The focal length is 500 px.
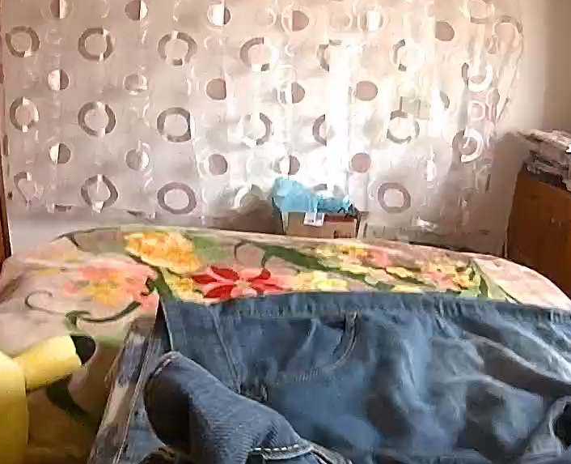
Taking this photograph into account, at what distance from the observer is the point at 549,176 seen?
2.031 meters

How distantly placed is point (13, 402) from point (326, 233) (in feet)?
4.996

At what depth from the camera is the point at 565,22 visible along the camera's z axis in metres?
2.001

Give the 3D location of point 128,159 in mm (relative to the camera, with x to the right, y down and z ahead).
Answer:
(-612, -304, 1934)

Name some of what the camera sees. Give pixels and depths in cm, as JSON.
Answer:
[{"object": "small box", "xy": [319, 219], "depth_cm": 193.7}]

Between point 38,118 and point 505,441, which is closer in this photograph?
point 505,441

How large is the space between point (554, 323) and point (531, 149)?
1914mm

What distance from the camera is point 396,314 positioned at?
0.471 m

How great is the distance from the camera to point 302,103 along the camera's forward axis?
6.551 feet

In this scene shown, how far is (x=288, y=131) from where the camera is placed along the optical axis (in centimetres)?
202.6

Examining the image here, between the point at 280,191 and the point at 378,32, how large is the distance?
78.8 centimetres

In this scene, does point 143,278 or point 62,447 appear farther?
point 143,278

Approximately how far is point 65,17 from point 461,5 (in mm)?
1587

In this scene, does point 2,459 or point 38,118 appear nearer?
point 2,459

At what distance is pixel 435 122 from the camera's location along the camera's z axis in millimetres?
2058

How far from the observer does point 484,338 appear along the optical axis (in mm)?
453

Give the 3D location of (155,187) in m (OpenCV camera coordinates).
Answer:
(-0.513, -0.190, 1.982)

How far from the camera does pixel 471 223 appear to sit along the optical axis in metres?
2.201
